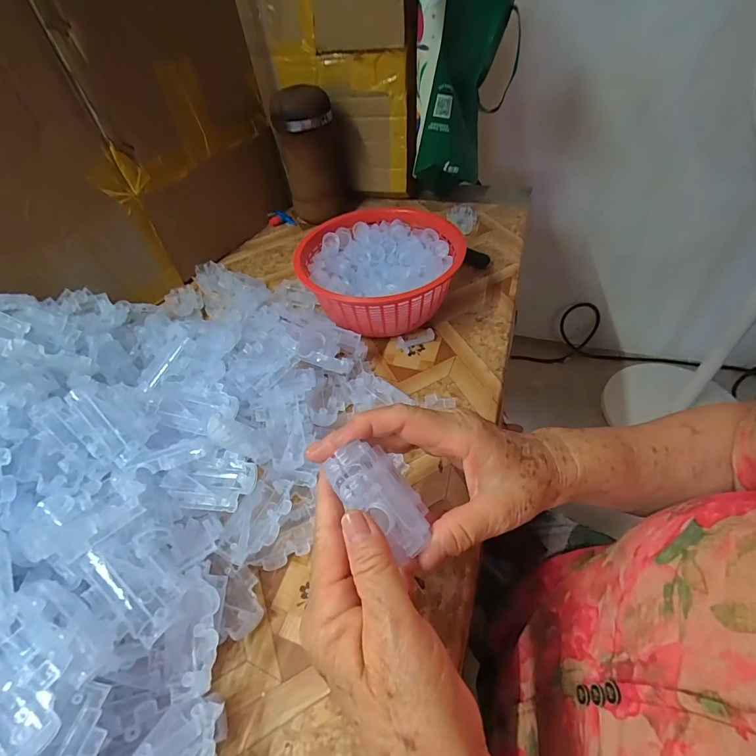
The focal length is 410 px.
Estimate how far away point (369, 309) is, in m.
0.457
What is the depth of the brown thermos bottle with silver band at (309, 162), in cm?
67.7
